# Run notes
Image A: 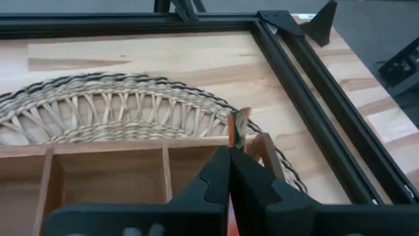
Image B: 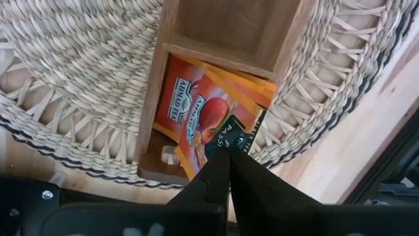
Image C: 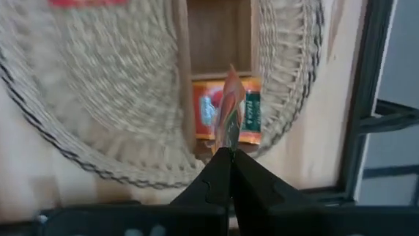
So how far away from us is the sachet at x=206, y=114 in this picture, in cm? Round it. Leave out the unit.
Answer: 26
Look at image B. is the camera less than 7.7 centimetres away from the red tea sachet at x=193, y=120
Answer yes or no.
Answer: no
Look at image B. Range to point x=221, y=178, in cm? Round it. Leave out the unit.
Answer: 7
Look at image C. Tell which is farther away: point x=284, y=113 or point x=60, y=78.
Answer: point x=284, y=113
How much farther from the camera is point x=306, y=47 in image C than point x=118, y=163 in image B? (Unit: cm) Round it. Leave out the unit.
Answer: 8
